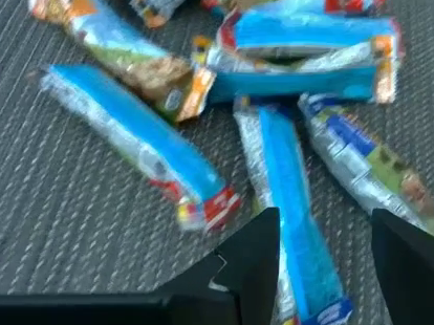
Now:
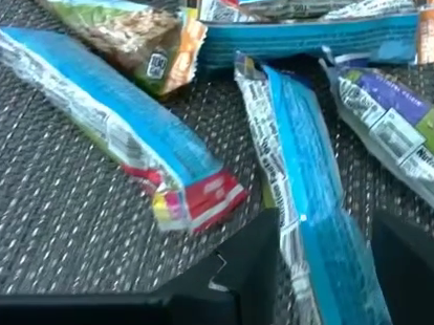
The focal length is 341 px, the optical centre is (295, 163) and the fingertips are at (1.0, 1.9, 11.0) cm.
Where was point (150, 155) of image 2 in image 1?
[174, 175]
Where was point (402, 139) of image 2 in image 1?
[355, 166]
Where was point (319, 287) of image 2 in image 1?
[293, 272]
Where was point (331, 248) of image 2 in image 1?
[301, 245]
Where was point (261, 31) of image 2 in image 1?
[255, 78]
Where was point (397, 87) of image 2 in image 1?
[354, 128]
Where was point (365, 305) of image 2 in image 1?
[321, 283]
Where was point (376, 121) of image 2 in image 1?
[338, 152]
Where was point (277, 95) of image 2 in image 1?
[265, 131]
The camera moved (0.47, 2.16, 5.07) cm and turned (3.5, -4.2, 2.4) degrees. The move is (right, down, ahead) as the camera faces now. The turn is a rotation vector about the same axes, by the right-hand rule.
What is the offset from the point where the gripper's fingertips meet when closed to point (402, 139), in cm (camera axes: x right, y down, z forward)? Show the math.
Match in image 1: (355, 166)
Lens distortion: small
Corrected for the turn = (355, 166) rotated by (-3.5, 4.2, -2.4) degrees = (382, 184)
Shift in y = 184 − 139 = 45 px
Pixels from centre = 184 − 163 = 21 px
Depth = (focal length × move down − pixels from centre × move ahead) ÷ shift = (341 × 2.16 − 21 × 5.07) ÷ 45 = (736.56 − 106.47) ÷ 45 = 630.09 ÷ 45 = 14.0 cm
Right of the camera = (x − centre x) × depth ÷ focal length = (402 − 295) × 14.0 ÷ 341 = 4.4 cm
Down from the camera = (y − centre y) × depth ÷ focal length = (139 − 163) × 14.0 ÷ 341 = -1.0 cm
From the fingertips = (right, down, depth) − fingertips = (4.4, -1.0, 14.0) − (1.0, 1.9, 11.0) = (3.4, -2.9, 3.0) cm
Between the fingers? no
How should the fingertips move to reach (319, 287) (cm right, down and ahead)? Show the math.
Match in image 1: (293, 272)
Lens distortion: small
Corrected for the turn = (293, 272) rotated by (-3.5, 4.2, -2.4) degrees = (323, 295)
Shift in y = 295 − 287 = 8 px, too small to triangulate
Depth ≈ 10.8 cm
Right of the camera = (x − centre x) × depth ÷ focal length = (319 − 295) × 10.8 ÷ 341 = 0.8 cm
Down from the camera = (y − centre y) × depth ÷ focal length = (287 − 163) × 10.8 ÷ 341 = 3.9 cm
From the fingertips = (right, down, depth) − fingertips = (0.8, 3.9, 10.8) − (1.0, 1.9, 11.0) = (-0.2, 2.0, -0.2) cm
Between the fingers? no
